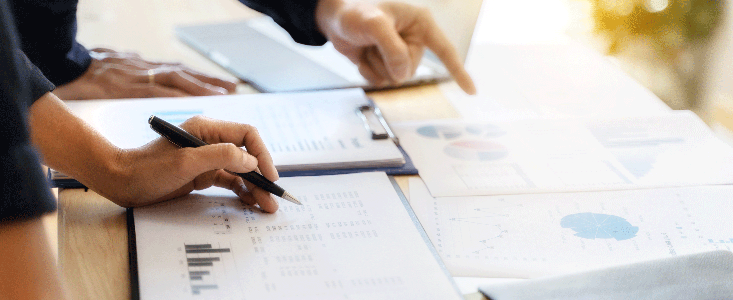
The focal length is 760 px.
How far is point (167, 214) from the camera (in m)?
0.529
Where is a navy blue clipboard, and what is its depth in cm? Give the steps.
Location: (310, 172)
Edges: (49, 181), (415, 169)
Span in the image = √((415 - 49)² + (181 - 169)²) = 366 px
Actual span ≈ 30.3 cm
Distance from the camera = focal length × actual span / span in the image = 760 × 30.3 / 366 = 62.9 cm
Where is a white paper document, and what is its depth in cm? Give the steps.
Location: (274, 121)
Edges: (69, 103), (391, 141)
Span in the image = √((391 - 69)² + (141 - 103)²) = 324 px
Actual span ≈ 29.2 cm
Distance from the camera = focal length × actual span / span in the image = 760 × 29.2 / 324 = 68.5 cm
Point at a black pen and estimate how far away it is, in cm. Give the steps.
Location: (196, 142)
Edges: (149, 119), (301, 204)
Span in the image = √((301 - 149)² + (204 - 119)²) = 174 px
Actual span ≈ 12.2 cm
Distance from the camera = focal length × actual span / span in the image = 760 × 12.2 / 174 = 53.3 cm
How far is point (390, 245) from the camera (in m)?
0.510
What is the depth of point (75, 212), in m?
0.539
